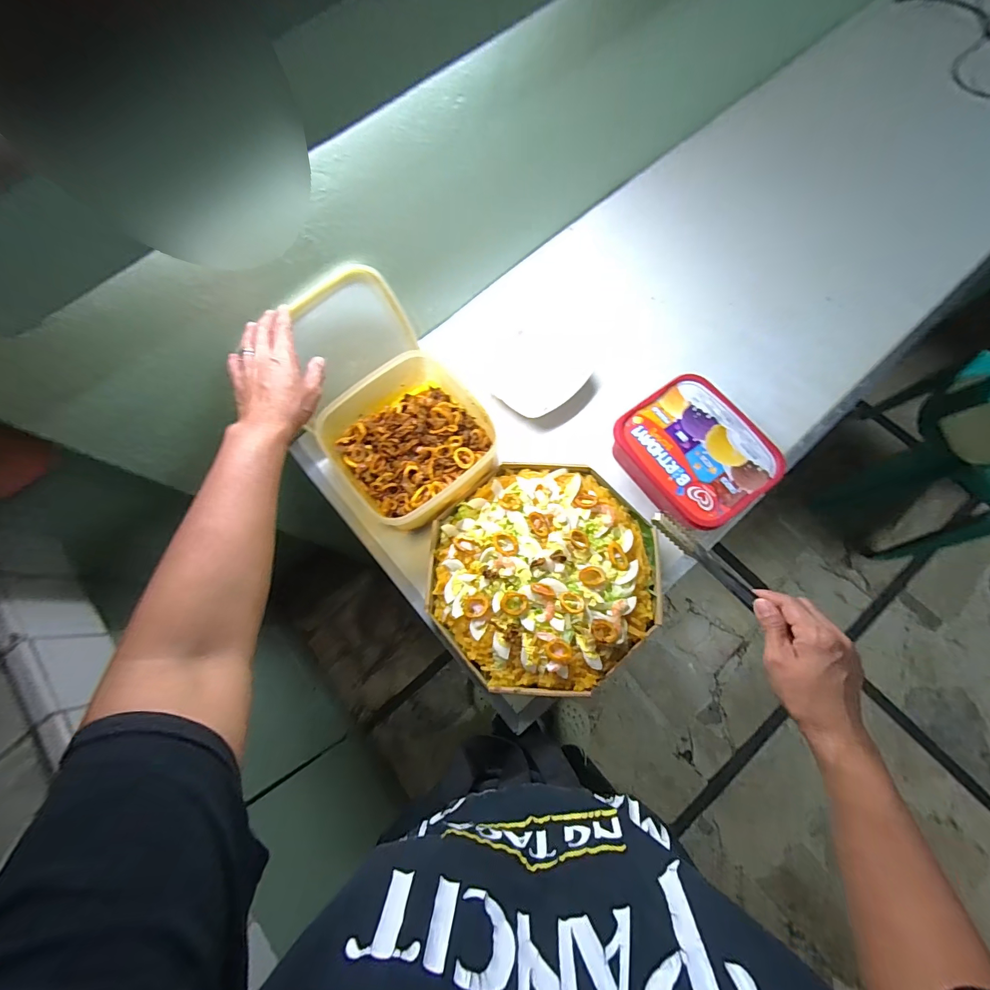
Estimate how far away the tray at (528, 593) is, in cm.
56.4
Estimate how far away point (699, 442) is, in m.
0.57
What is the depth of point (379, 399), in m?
0.58
